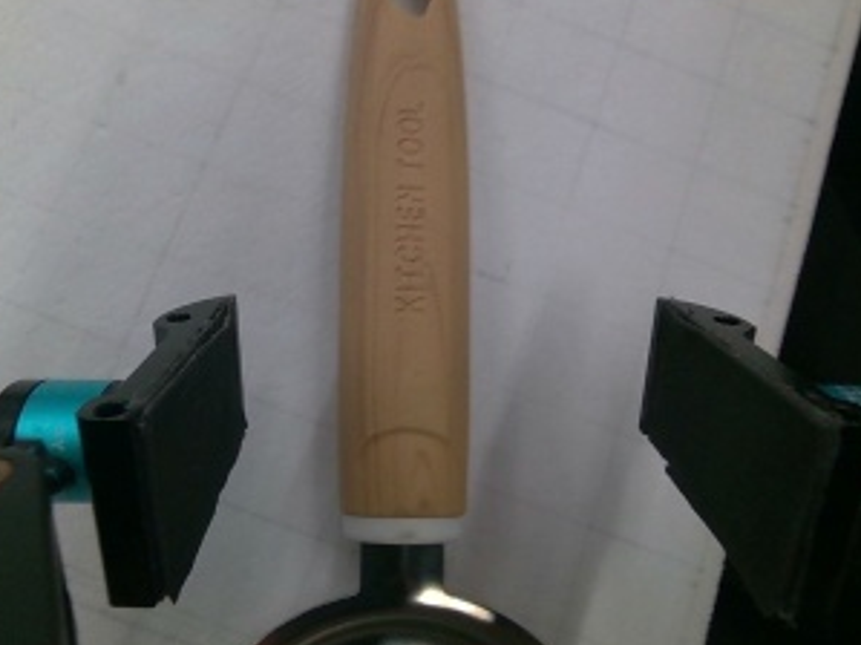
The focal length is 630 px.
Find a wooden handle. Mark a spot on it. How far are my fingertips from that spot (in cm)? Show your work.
Where the fingertips would meet: pixel (436, 349), depth ~ 11.4 cm
Wooden handle: pixel (407, 133), depth ~ 11.0 cm
Forward = object depth - fingertip depth = 11.0 - 11.4 = -0.4 cm
Right of the fingertips ~ -0.5 cm
Down from the fingertips ~ -3.8 cm
Distance = sqrt(forward**2 + right**2 + down**2) = sqrt((-0.4)**2 + (-0.5)**2 + (-3.8)**2) = 3.9 cm
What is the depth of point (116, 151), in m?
0.124
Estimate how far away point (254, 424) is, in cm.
11.8
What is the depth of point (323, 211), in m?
0.126
